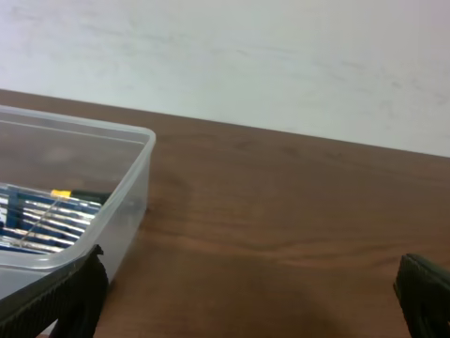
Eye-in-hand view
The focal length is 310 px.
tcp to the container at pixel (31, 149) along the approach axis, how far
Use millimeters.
The container at pixel (31, 149): 230 millimeters.

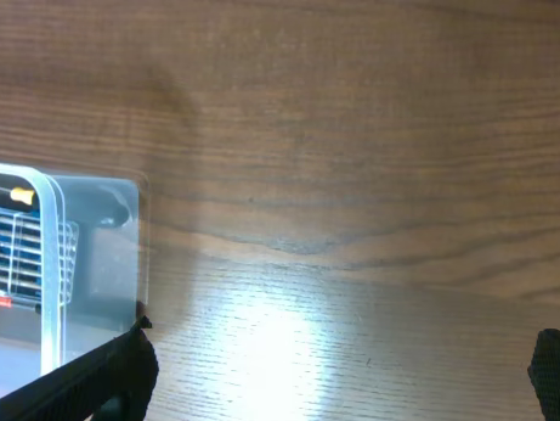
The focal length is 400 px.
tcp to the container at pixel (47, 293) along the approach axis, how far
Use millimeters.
The container at pixel (47, 293): 115 millimeters.

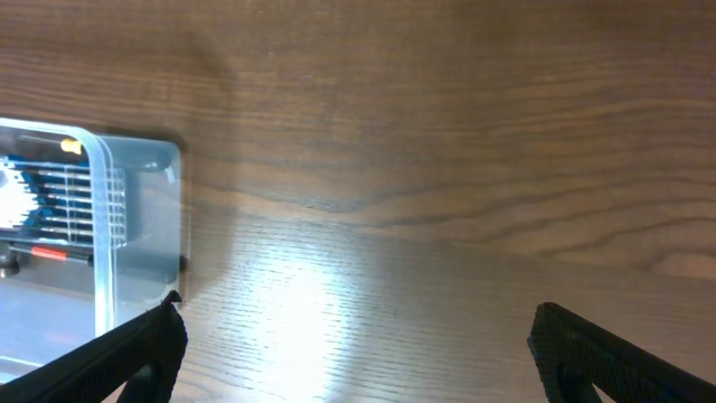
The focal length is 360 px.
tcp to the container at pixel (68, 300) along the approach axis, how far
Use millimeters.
The container at pixel (68, 300): 209 millimeters.

